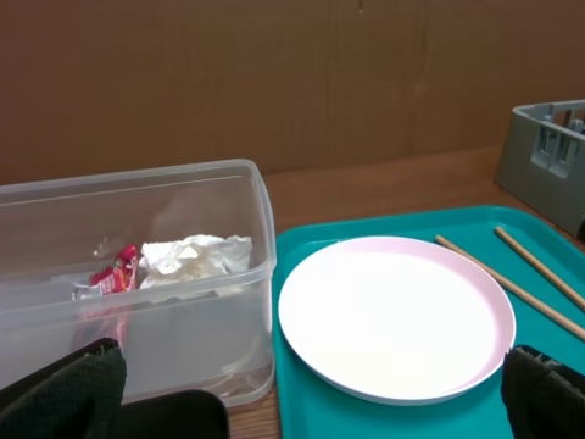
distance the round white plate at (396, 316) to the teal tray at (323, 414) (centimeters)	10.6
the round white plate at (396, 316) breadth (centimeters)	18.3
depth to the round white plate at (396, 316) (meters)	0.335
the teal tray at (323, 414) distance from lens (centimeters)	26.5
